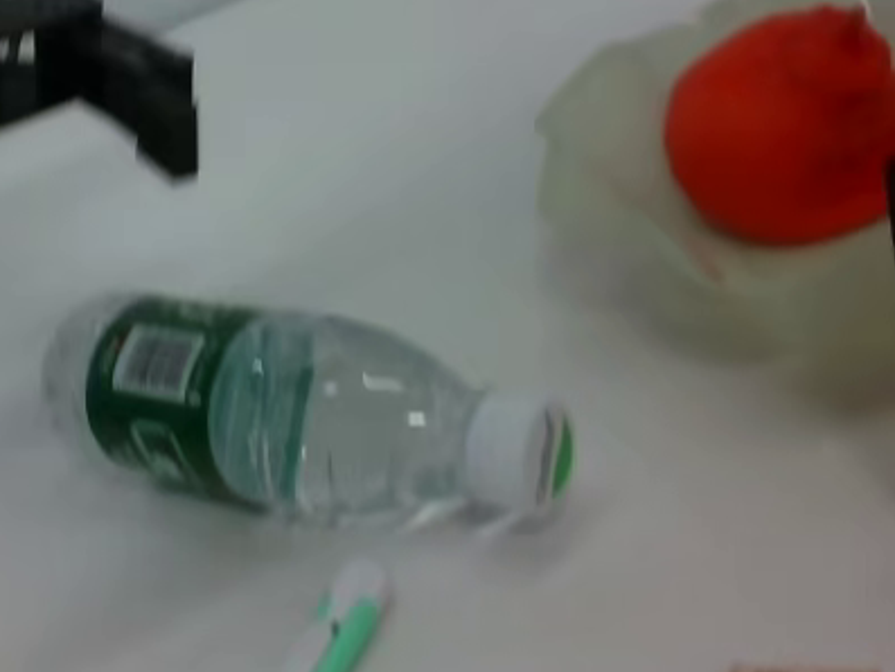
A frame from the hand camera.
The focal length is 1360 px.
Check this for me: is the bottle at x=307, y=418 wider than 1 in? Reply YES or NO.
YES.
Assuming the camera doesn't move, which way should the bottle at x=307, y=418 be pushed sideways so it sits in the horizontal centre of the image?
Right.
